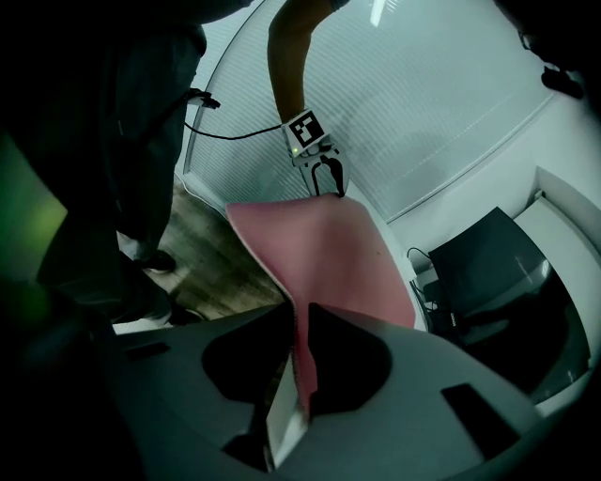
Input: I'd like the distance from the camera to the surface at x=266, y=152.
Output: about 64.3 centimeters
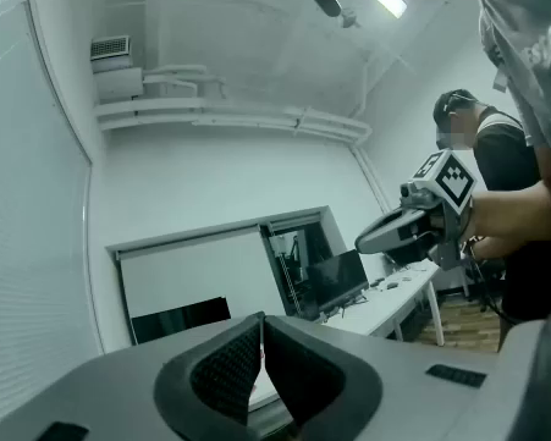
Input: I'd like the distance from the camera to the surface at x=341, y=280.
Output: about 144.8 centimeters
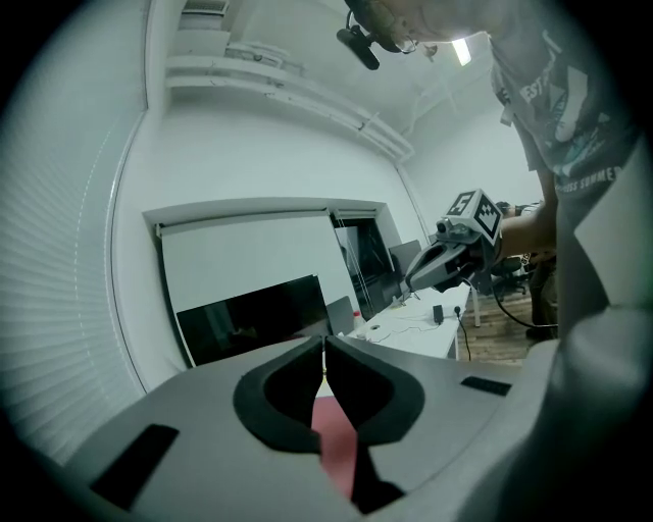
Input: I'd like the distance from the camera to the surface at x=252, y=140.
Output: about 97.0 centimeters
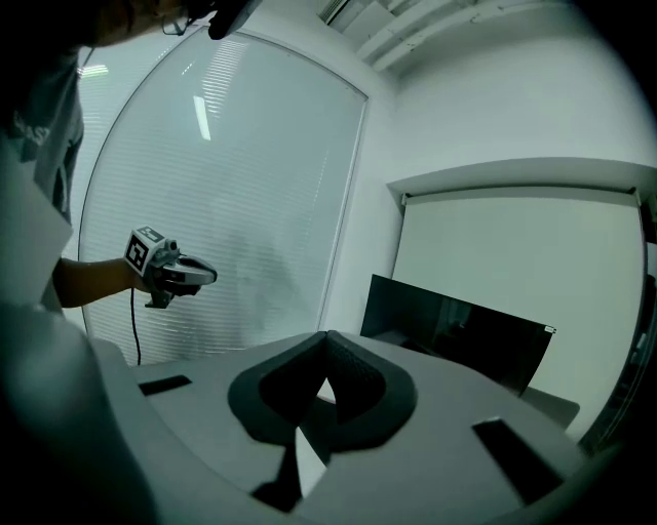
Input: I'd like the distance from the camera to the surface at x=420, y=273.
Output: about 77.6 centimeters
